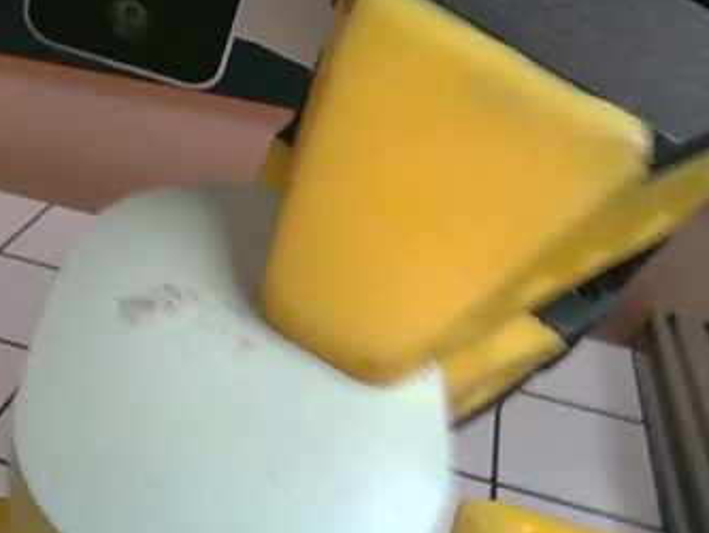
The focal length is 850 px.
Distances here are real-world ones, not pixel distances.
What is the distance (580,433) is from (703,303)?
218 millimetres

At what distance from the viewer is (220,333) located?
3.35 inches

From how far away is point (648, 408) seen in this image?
0.63 metres

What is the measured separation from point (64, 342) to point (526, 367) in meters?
0.08

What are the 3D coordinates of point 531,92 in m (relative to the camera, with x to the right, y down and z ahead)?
(0.016, -0.016, 0.081)

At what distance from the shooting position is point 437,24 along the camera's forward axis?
0.270 feet

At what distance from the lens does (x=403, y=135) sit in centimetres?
8.2

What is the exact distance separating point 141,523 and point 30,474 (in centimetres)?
1.1

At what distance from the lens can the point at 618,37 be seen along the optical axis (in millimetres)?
89

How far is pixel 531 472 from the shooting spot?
550 millimetres

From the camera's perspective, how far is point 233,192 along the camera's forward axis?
0.10 meters

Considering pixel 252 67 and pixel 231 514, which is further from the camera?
pixel 252 67

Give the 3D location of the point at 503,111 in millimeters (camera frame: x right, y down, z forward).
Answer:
(14, -15, 81)

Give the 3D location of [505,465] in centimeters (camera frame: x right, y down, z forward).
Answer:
(9.3, 12.5, 55.1)

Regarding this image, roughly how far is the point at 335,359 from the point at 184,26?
0.316ft

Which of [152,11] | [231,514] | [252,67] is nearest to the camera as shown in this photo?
[231,514]

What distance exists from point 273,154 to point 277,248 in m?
0.06

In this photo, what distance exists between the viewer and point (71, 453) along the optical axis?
0.236 feet

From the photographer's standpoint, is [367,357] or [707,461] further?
[707,461]

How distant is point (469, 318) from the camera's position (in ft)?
0.28

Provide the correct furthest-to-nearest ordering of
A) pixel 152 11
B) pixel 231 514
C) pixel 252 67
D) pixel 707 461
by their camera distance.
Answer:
pixel 252 67
pixel 707 461
pixel 152 11
pixel 231 514

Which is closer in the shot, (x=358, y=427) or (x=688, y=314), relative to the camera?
(x=358, y=427)
